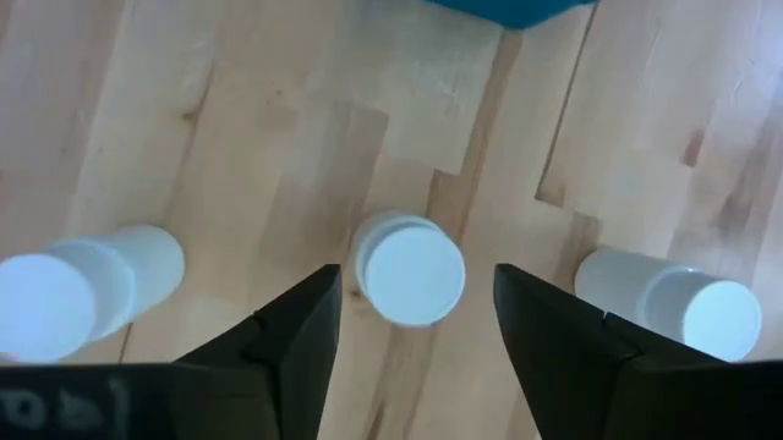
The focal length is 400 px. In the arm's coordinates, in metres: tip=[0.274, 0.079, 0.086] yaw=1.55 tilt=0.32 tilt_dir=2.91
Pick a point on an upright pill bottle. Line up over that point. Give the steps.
Upright pill bottle: at (410, 270)
Where the gripper would land: (415, 268)
Error right in the picture ≈ -0.002 m
Error up in the picture ≈ -0.001 m
Picture right, in the arm's axes = (cos(yaw), sin(yaw)) = (cos(1.55), sin(1.55)) = (0.021, 1.000)
Picture up, in the arm's axes = (-sin(yaw), cos(yaw)) = (-1.000, 0.021)
Move = error right · picture right + error up · picture up = -0.002 · (0.021, 1.000) + (-0.001) · (-1.000, 0.021) = (0.001, -0.002) m
Target = tip + move = (0.274, 0.079) + (0.001, -0.002) = (0.275, 0.077) m
Length of the move = √(0.001² + (-0.002)²) = 0.002 m
Lined up to begin with (within 0.02 m)? 0.002 < 0.02, so yes
